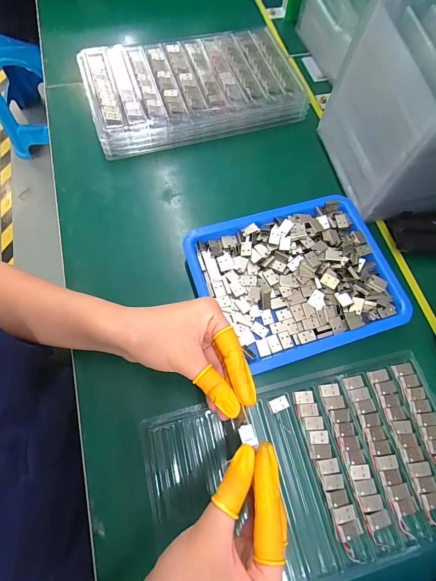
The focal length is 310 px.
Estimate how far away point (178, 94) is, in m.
0.421
